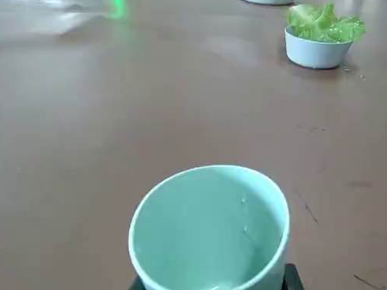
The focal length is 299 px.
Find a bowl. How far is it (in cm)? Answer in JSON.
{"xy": [315, 52], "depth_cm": 47.9}
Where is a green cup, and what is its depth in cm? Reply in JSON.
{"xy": [210, 244], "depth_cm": 16.7}
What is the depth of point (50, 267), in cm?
19.5
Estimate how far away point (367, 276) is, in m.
0.204
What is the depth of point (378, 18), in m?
0.838
